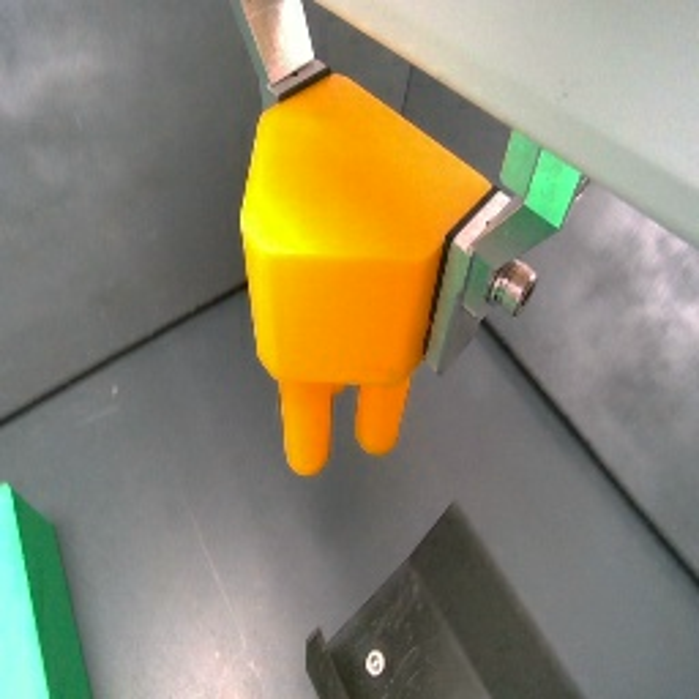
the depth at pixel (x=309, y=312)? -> That's 11.5 centimeters.
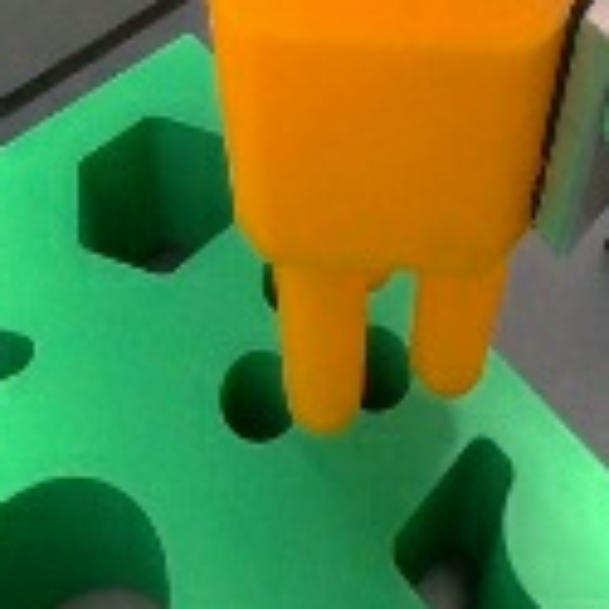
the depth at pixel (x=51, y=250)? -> That's 23.4 centimeters.
